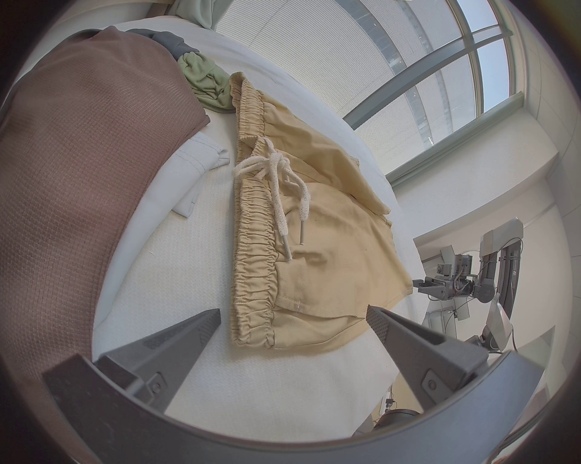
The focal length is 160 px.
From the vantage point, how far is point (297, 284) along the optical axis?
119 millimetres

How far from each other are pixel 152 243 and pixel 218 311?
6.1cm

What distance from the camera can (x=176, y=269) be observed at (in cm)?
8.6

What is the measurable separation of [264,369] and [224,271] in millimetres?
80

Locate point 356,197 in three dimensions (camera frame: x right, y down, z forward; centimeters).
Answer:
(12.8, -6.8, 28.9)

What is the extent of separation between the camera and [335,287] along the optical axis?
157 mm

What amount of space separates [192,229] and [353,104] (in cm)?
164.1

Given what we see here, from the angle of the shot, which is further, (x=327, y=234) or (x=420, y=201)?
(x=420, y=201)

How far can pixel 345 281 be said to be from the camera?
174 mm

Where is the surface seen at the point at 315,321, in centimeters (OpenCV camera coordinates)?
(2.2, 7.7, 12.4)

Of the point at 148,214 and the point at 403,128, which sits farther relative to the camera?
the point at 403,128

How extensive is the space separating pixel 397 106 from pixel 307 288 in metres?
1.735

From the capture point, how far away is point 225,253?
0.369 feet

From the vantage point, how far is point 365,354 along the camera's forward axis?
16.8 cm

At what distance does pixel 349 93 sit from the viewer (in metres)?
1.004

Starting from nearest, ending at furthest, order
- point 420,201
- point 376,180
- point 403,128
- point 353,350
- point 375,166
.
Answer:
point 353,350 < point 376,180 < point 375,166 < point 403,128 < point 420,201

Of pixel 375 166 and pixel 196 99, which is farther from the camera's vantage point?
pixel 375 166

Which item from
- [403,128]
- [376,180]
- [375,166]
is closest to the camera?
[376,180]

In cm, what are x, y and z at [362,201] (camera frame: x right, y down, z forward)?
(14.8, -6.3, 30.4)

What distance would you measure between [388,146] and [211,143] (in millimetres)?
1933

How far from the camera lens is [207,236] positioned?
0.358ft

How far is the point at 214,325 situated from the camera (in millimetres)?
82

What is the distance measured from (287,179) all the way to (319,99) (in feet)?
3.518
